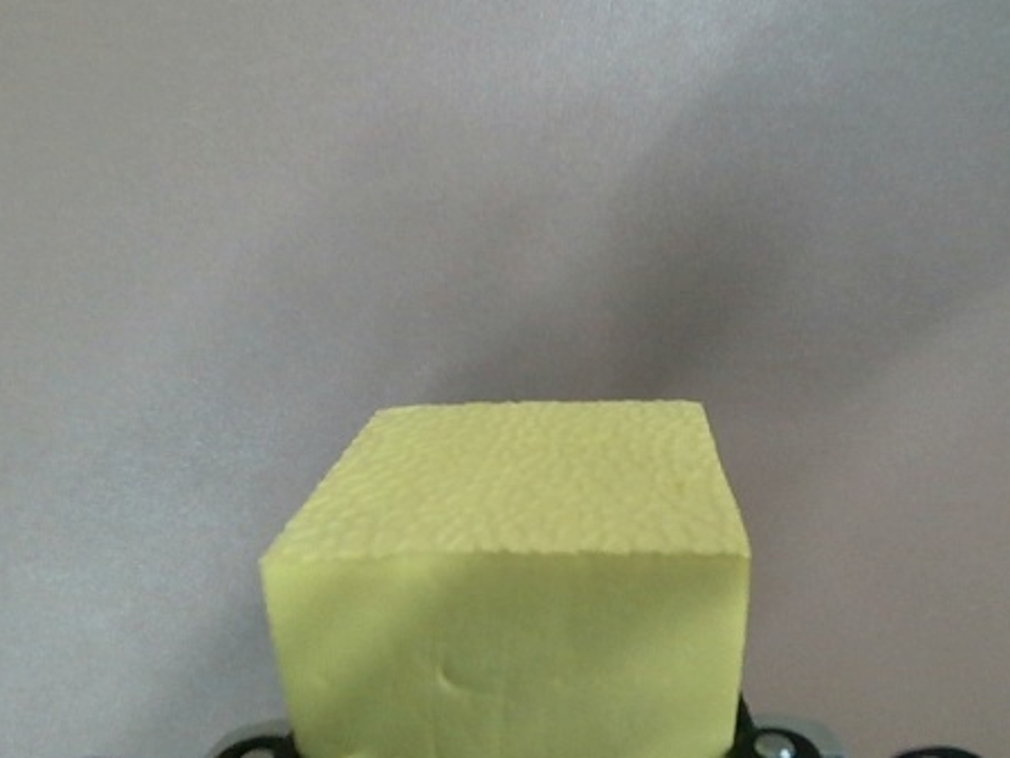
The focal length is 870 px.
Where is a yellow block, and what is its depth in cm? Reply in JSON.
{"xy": [508, 590], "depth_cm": 10.2}
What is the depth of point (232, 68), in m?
0.213
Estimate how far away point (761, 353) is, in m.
0.230
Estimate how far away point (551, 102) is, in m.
0.214
